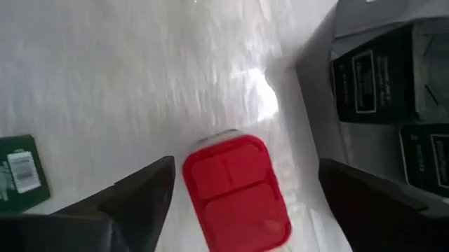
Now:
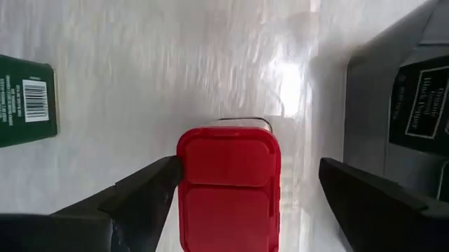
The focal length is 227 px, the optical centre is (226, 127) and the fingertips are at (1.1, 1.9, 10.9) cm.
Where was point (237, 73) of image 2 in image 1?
[202, 97]
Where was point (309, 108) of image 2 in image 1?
[274, 110]
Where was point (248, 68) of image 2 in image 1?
[211, 90]
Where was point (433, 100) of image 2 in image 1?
[367, 80]
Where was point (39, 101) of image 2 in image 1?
[27, 170]
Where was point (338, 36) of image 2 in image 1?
[281, 45]
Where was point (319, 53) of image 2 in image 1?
[269, 63]
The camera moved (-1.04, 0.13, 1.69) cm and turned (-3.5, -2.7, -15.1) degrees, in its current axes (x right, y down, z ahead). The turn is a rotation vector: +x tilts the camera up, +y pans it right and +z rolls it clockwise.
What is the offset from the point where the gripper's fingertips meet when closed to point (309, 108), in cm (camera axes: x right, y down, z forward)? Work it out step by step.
Match in image 1: (274, 110)
Lens distortion: small
With the camera's turn undone = (274, 110) rotated by (3.5, 2.7, 15.1) degrees = (290, 111)
Shift in x = 290 − 309 = -19 px
Pixels from centre = 290 − 226 = 64 px
Depth = (focal length × move right − pixels from centre × move ahead) ÷ shift = (227 × (-1.04) − 64 × 1.69) ÷ (-19) = (-236.08 − 108.16) ÷ (-19) = -344.24 ÷ (-19) = 18.1 cm
Right of the camera = (x − centre x) × depth ÷ focal length = (309 − 226) × 18.1 ÷ 227 = 6.6 cm
Down from the camera = (y − centre y) × depth ÷ focal length = (108 − 127) × 18.1 ÷ 227 = -1.5 cm
From the fingertips = (right, down, depth) − fingertips = (6.6, -1.5, 18.1) − (1.1, 1.9, 10.9) = (5.5, -3.4, 7.2) cm
Would closing now pinch that exact spot? no
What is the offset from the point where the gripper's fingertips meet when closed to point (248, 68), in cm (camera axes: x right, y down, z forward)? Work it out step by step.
Match in image 1: (211, 90)
Lens distortion: small
With the camera's turn undone = (211, 90) rotated by (3.5, 2.7, 15.1) degrees = (234, 75)
Shift in x = 234 − 248 = -14 px
Pixels from centre = 234 − 226 = 8 px
Depth = (focal length × move right − pixels from centre × move ahead) ÷ shift = (227 × (-1.04) − 8 × 1.69) ÷ (-14) = (-236.08 − 13.52) ÷ (-14) = -249.6 ÷ (-14) = 17.8 cm
Right of the camera = (x − centre x) × depth ÷ focal length = (248 − 226) × 17.8 ÷ 227 = 1.7 cm
Down from the camera = (y − centre y) × depth ÷ focal length = (68 − 127) × 17.8 ÷ 227 = -4.6 cm
From the fingertips = (right, down, depth) − fingertips = (1.7, -4.6, 17.8) − (1.1, 1.9, 10.9) = (0.6, -6.5, 6.9) cm
Would closing now pinch that exact spot? no
